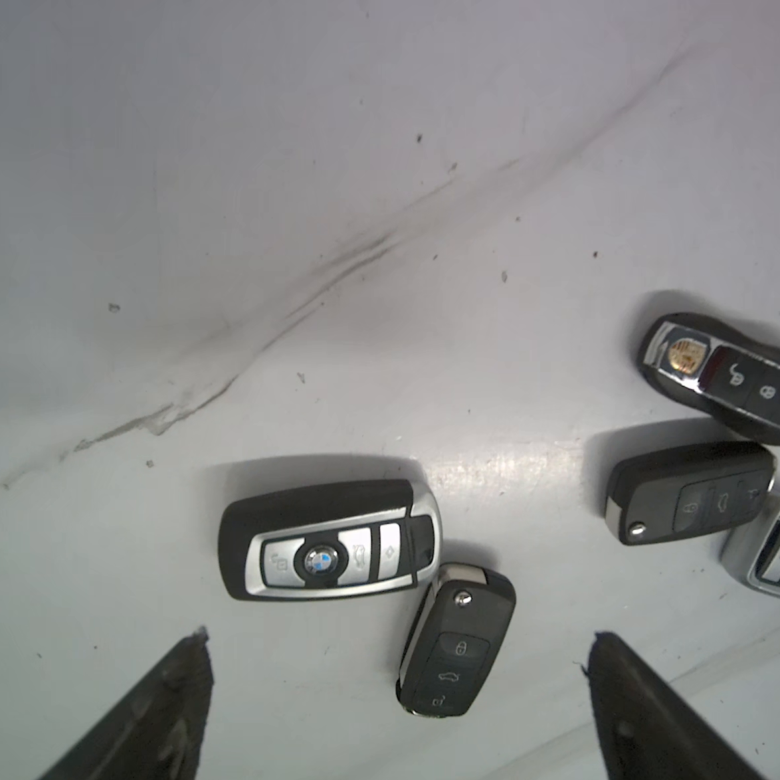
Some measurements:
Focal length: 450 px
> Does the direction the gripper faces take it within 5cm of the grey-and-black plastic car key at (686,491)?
no
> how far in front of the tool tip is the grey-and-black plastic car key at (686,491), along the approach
It's 7cm.
